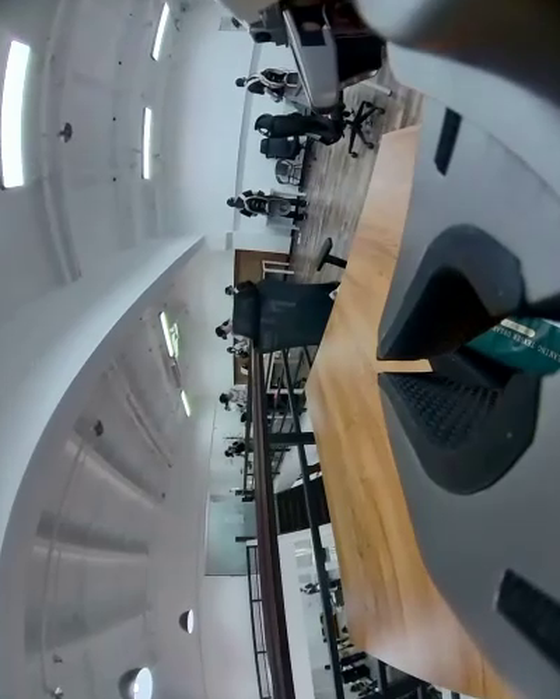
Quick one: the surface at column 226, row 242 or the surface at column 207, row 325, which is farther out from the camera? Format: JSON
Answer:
{"value": "surface at column 207, row 325"}
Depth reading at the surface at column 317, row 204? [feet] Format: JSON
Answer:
{"value_ft": 10.8}
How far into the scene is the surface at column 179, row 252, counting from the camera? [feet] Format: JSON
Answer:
{"value_ft": 10.2}
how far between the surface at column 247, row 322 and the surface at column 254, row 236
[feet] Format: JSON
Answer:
{"value_ft": 13.7}
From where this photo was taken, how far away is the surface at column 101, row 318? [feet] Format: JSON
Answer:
{"value_ft": 5.0}
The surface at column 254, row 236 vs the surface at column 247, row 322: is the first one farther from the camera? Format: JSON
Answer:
{"value": true}
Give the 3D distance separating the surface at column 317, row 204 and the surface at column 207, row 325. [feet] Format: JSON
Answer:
{"value_ft": 12.9}
